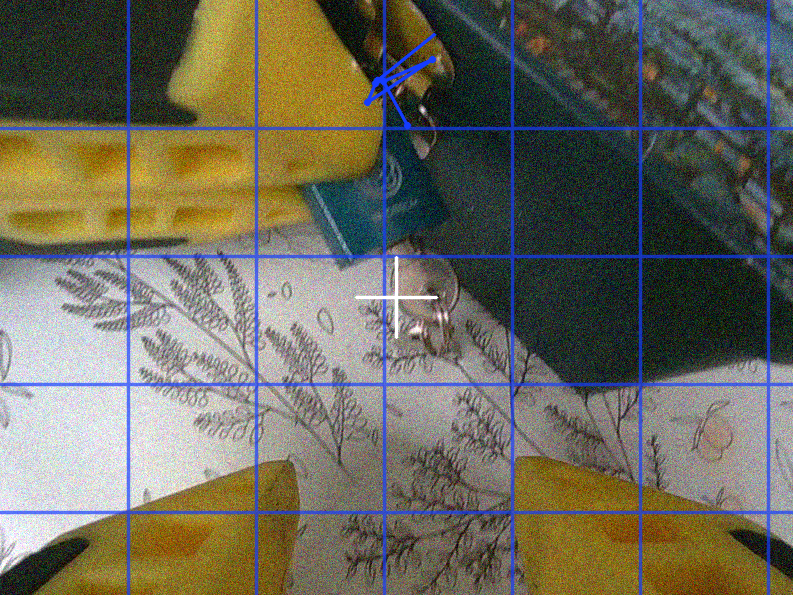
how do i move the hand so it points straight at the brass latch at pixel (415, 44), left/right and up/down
Right 0.1cm / up 7.6cm
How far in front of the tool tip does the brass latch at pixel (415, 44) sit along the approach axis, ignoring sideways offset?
1.6cm
